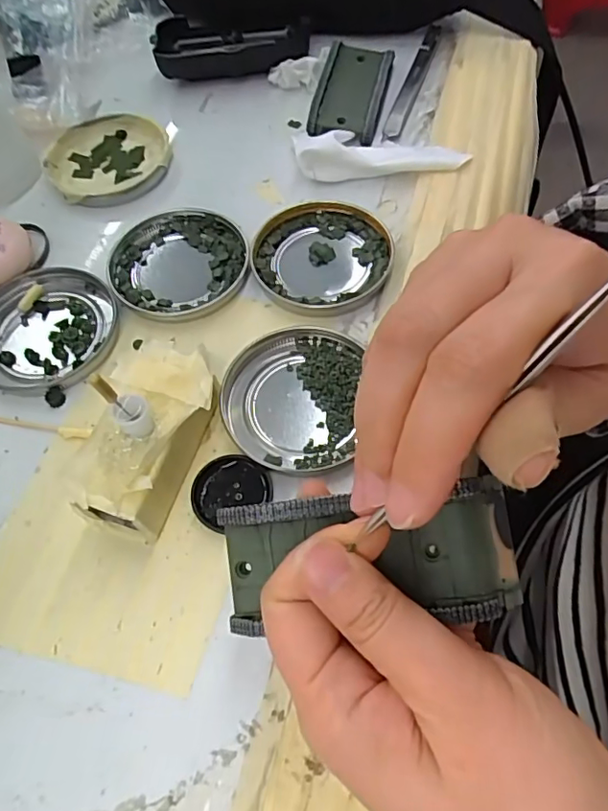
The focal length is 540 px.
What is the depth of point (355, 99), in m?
0.36
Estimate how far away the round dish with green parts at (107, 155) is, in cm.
36.1
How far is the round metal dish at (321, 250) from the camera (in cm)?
31.2
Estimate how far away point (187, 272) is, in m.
0.31
